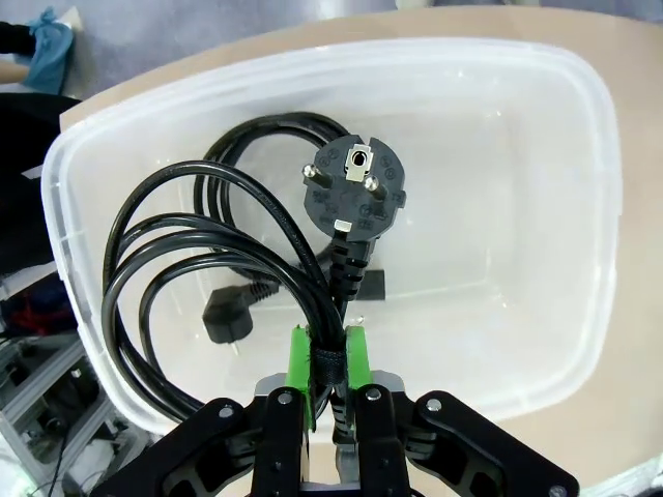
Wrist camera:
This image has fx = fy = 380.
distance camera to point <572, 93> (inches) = 6.1
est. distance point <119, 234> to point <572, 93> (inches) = 9.2
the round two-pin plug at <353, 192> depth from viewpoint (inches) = 4.8
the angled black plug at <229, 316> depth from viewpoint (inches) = 10.6
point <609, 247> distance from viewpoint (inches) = 6.6
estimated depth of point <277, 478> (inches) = 2.9
